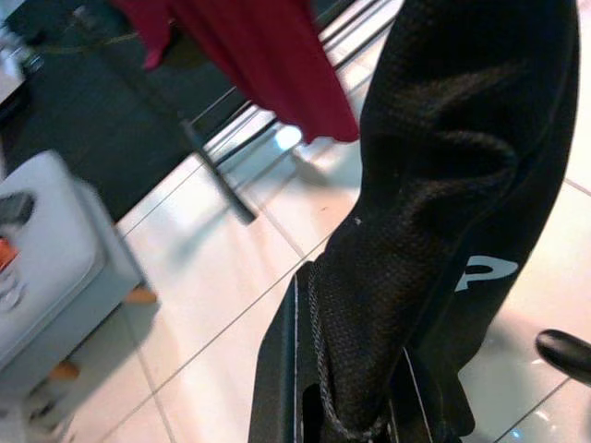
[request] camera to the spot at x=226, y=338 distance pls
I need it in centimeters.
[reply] 99.1
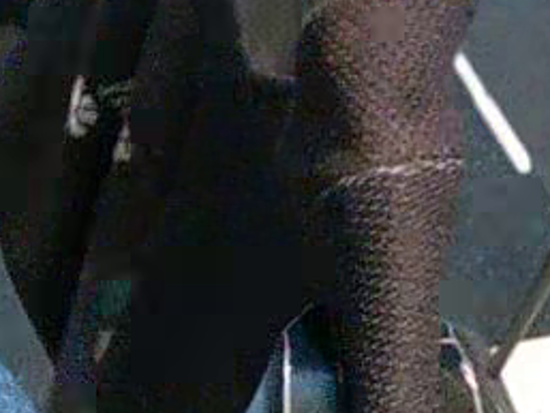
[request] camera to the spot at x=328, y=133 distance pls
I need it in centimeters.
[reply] 7.8
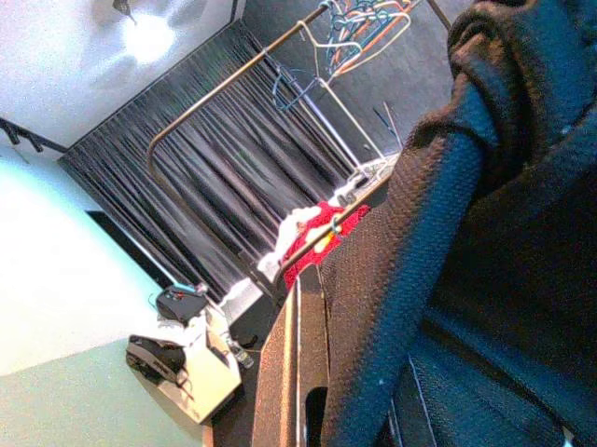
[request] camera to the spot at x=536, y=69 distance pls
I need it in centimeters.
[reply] 6.2
